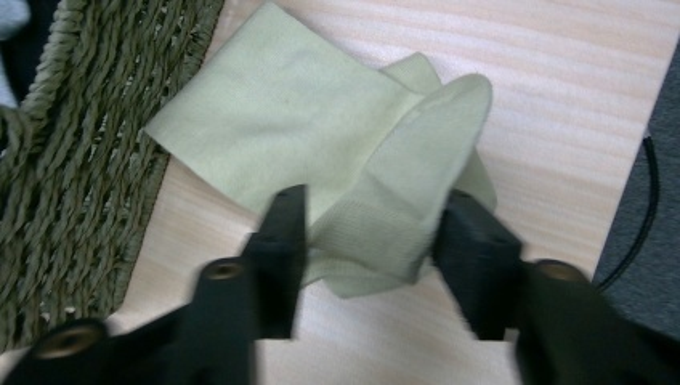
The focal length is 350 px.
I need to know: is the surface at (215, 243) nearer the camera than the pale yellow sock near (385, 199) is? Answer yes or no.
no
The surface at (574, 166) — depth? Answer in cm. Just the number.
14.1
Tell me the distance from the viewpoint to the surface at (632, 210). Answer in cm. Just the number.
72.3
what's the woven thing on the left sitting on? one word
Table
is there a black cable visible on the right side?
Yes, there is.
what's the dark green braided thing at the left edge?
It looks like a woven basket.
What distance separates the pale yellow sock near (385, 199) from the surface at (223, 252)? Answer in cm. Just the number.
10.5
